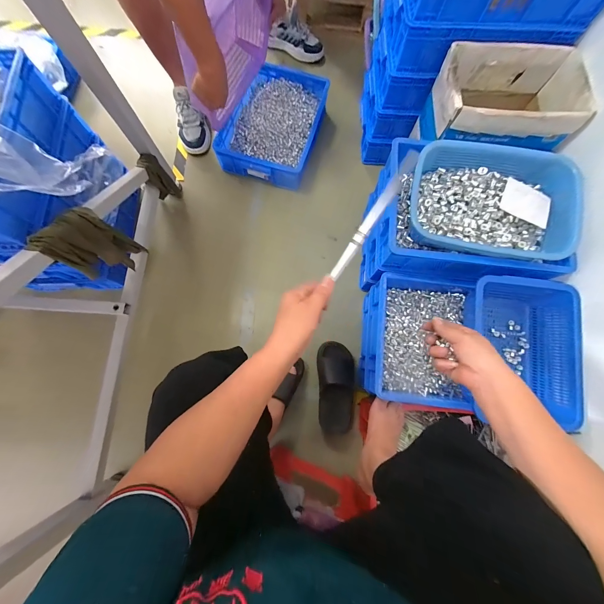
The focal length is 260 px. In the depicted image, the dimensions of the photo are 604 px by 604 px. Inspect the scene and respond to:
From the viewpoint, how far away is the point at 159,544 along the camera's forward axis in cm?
24.8

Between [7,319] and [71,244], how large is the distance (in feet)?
2.247

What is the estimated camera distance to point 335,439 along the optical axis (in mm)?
738

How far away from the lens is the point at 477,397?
37.1 cm

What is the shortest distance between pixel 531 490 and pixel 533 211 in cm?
58.7

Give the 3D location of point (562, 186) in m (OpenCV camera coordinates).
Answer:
(0.570, -0.253, 0.571)

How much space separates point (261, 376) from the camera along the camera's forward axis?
0.304 meters

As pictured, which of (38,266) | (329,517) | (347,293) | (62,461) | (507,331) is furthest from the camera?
(62,461)

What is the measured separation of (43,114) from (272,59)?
0.925 meters

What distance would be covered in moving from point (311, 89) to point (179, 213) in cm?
68.2

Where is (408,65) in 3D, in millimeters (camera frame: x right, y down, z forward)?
(276, -614, 676)

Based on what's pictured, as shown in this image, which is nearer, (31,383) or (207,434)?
(207,434)

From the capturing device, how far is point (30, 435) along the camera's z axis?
988 millimetres

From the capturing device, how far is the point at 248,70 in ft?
2.913

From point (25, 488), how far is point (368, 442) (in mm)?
1289

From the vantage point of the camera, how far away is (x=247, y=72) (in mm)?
888

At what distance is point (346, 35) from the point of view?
3.486 ft

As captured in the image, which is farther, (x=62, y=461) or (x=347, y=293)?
(x=62, y=461)

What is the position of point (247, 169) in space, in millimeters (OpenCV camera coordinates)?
(-188, -456, 895)

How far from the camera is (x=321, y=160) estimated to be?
0.986m

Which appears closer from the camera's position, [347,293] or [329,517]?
[329,517]

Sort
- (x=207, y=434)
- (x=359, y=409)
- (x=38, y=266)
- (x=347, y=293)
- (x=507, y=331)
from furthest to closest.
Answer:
(x=347, y=293) > (x=359, y=409) > (x=507, y=331) > (x=38, y=266) > (x=207, y=434)

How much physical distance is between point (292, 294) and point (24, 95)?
0.729m
